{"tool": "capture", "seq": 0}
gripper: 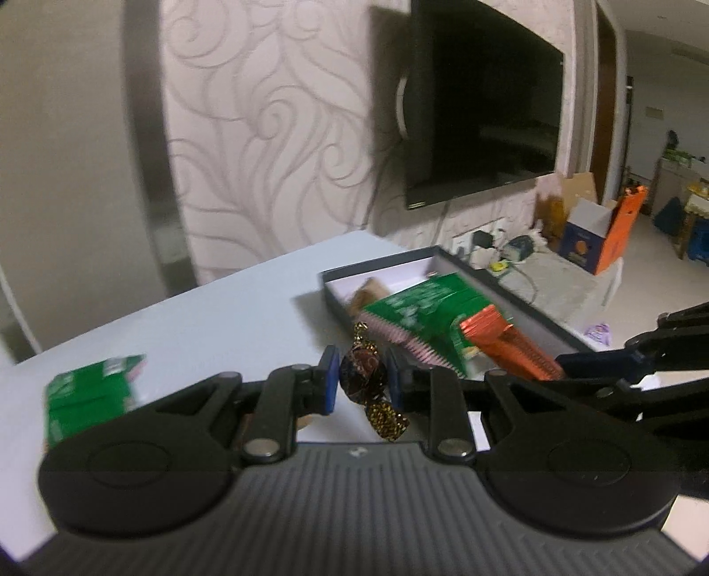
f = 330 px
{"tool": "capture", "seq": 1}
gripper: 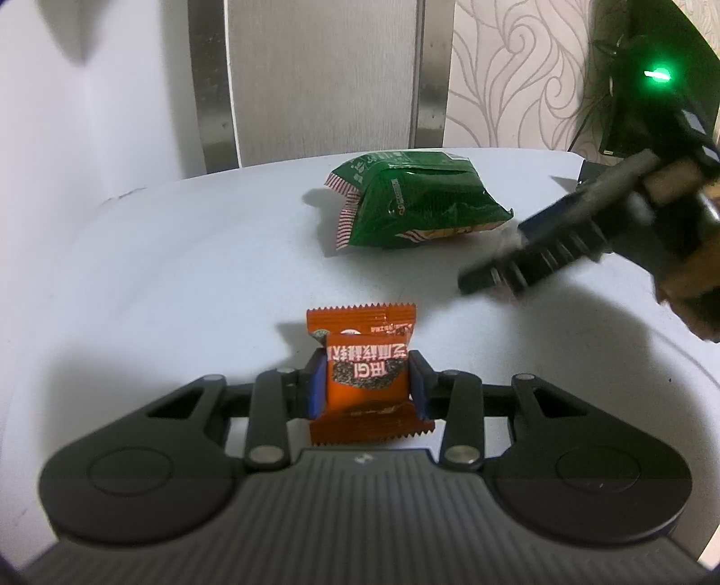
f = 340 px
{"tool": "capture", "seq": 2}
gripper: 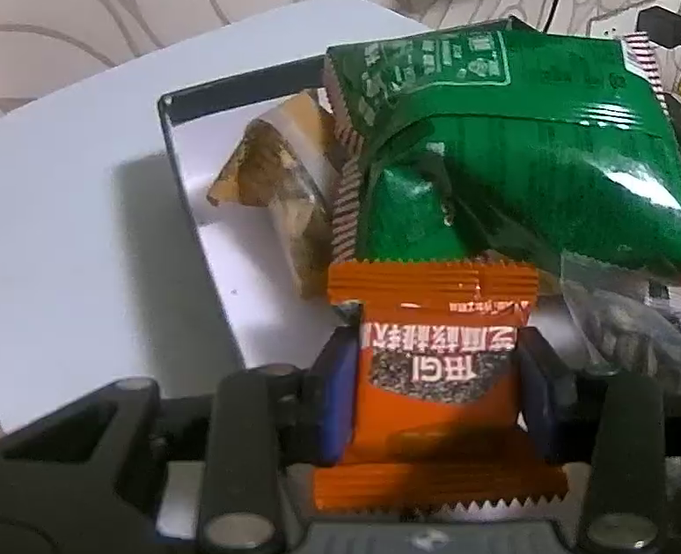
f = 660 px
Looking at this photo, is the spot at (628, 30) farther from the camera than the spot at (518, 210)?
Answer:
yes
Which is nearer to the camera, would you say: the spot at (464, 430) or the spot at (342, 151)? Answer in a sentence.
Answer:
When the spot at (464, 430) and the spot at (342, 151) are compared by distance to the camera, the closer is the spot at (464, 430).
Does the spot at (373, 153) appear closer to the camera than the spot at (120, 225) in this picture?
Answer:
yes
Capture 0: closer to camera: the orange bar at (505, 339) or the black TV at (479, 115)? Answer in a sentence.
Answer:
Comparing how far the orange bar at (505, 339) and the black TV at (479, 115) are from the camera, the nearer is the orange bar.
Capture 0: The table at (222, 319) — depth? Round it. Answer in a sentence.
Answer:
The camera is separated from the table at (222, 319) by 37 centimeters.
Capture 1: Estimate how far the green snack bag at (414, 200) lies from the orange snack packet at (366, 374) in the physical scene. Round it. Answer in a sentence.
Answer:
Taking depth into account, the orange snack packet at (366, 374) and the green snack bag at (414, 200) are 14 centimeters apart.
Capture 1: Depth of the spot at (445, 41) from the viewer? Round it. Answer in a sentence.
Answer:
The spot at (445, 41) has a depth from the camera of 41 centimeters.
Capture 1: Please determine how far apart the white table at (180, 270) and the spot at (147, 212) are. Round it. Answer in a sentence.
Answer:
The white table at (180, 270) and the spot at (147, 212) sit about 14 centimeters from each other.
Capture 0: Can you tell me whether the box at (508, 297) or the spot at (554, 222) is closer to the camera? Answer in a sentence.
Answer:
Between the box at (508, 297) and the spot at (554, 222), the one that comes first in depth is the box at (508, 297).
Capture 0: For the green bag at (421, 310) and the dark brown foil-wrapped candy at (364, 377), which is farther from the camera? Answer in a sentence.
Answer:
Looking at the green bag at (421, 310) and the dark brown foil-wrapped candy at (364, 377), the one further back is the green bag.
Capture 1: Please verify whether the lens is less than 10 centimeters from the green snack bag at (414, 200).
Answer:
no
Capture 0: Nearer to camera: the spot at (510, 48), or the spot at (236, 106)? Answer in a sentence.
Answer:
Of the spot at (236, 106) and the spot at (510, 48), the one nearer the lens is the spot at (236, 106).
